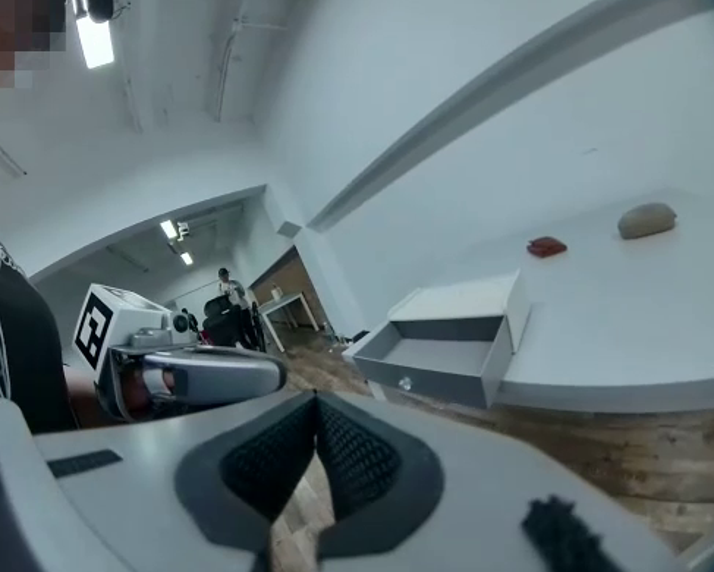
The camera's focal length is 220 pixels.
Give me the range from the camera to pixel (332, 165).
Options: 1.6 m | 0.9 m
1.6 m

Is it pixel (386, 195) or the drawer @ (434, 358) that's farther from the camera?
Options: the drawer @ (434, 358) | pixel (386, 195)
pixel (386, 195)

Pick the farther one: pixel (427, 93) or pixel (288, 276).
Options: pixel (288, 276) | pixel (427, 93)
pixel (288, 276)

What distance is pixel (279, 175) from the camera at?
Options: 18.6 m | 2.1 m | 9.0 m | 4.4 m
2.1 m

